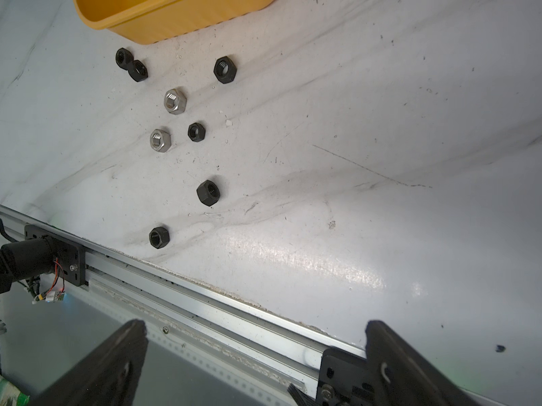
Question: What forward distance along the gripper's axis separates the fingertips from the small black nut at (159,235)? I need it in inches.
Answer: 7.1 in

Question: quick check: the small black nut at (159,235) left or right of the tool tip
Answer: left

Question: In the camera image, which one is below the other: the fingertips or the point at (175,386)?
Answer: the point at (175,386)

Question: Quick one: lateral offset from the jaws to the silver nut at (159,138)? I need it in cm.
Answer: left 12.5 cm

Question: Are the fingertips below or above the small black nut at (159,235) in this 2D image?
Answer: below

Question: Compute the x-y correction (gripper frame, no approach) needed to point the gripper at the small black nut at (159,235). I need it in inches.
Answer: left 5.0 in / down 3.1 in

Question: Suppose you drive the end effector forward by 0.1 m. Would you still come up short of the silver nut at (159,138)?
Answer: yes

